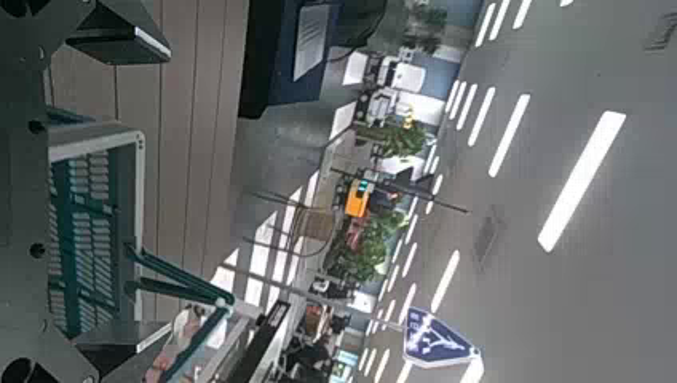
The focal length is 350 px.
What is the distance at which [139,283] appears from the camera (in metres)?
0.36

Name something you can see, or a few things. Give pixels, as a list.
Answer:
- crate (80, 216)

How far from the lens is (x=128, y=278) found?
356 mm
